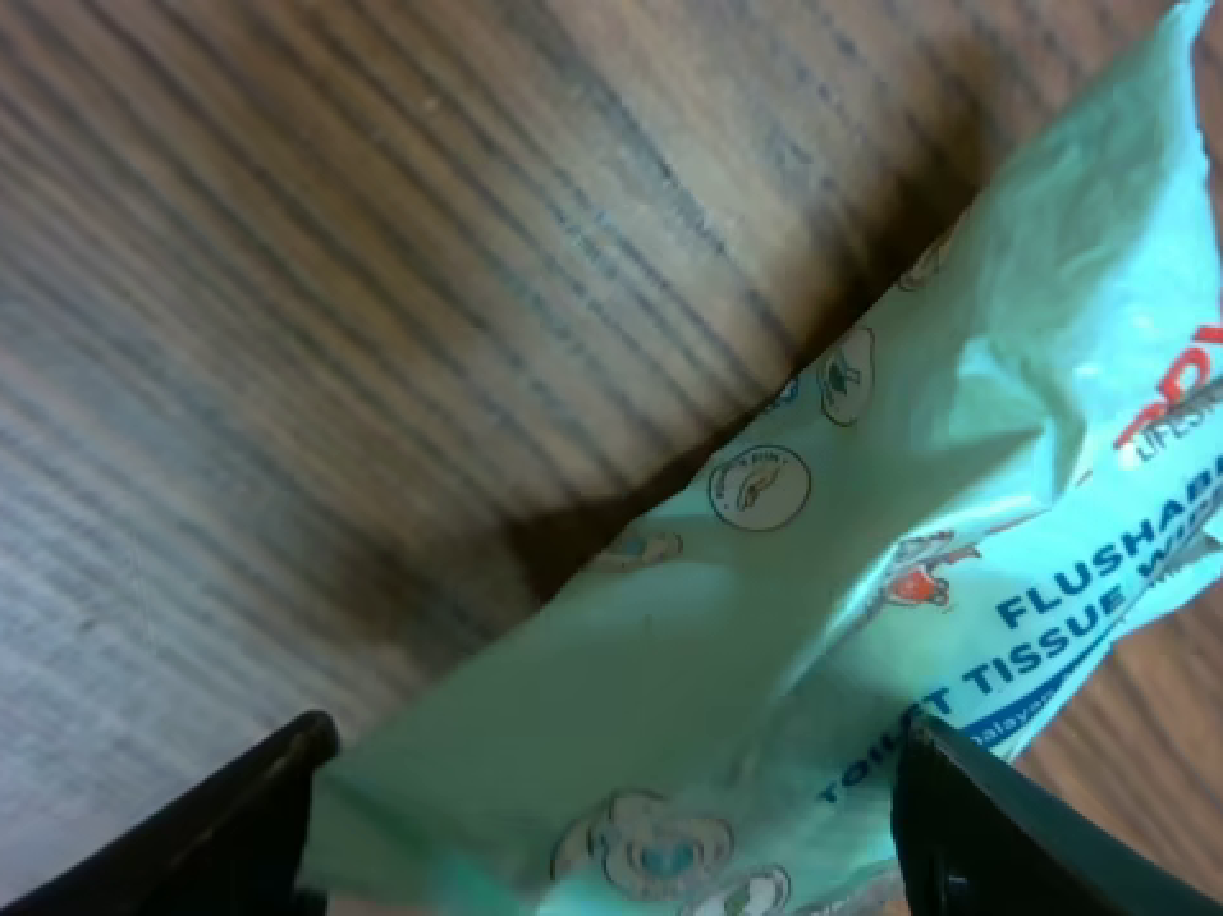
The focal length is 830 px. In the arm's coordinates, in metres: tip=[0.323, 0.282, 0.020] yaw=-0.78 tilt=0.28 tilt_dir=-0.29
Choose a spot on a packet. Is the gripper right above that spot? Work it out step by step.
Packet: pixel (976, 500)
Where the gripper would land: (612, 761)
Gap right in the picture ≈ 0.038 m
Gap up in the picture ≈ 0.031 m
Picture right, in the arm's axes = (cos(yaw), sin(yaw)) = (cos(-0.78), sin(-0.78)) = (0.711, -0.703)
Picture up, in the arm's axes = (-sin(yaw), cos(yaw)) = (0.703, 0.711)
Move = gap right × picture right + gap up × picture up = 0.038 × (0.711, -0.703) + 0.031 × (0.703, 0.711) = (0.049, -0.005) m
New position = tip + move = (0.323, 0.282) + (0.049, -0.005) = (0.372, 0.277) m
Distance to move = √(0.049² + (-0.005)²) = 0.049 m
Lined up (within 0.02 m)? 0.049 ≥ 0.02, so no
